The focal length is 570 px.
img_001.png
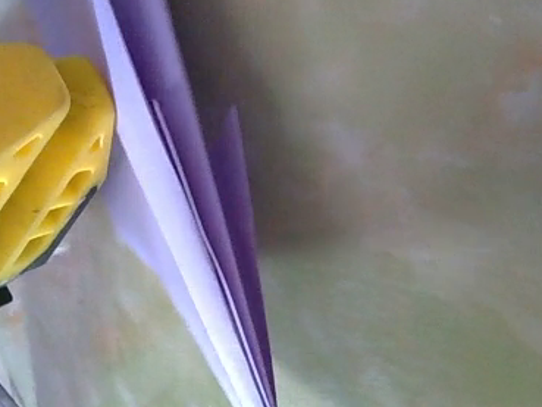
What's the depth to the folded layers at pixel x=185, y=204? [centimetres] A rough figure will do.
12 centimeters.
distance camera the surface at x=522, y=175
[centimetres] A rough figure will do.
7 centimeters.
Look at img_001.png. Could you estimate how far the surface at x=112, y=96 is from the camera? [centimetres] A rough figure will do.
14 centimeters.
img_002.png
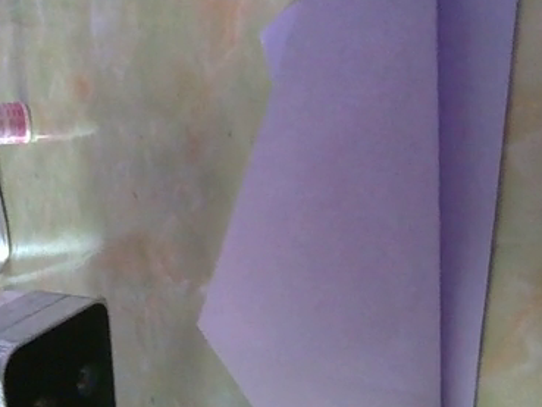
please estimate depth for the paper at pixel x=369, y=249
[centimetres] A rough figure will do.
15 centimeters.
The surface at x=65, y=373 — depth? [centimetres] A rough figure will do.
15 centimeters.
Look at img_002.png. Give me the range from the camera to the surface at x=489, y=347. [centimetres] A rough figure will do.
12 centimeters.
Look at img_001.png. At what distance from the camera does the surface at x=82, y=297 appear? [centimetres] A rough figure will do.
24 centimeters.
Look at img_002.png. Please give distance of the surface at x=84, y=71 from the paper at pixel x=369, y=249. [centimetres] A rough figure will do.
22 centimeters.
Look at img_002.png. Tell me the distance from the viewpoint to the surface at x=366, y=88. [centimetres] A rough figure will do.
14 centimeters.
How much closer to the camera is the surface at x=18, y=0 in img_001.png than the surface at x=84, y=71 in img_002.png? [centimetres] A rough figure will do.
10 centimeters.
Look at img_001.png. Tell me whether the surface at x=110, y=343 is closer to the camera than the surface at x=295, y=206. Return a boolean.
False
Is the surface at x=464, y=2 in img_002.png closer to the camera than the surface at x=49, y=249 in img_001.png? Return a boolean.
True
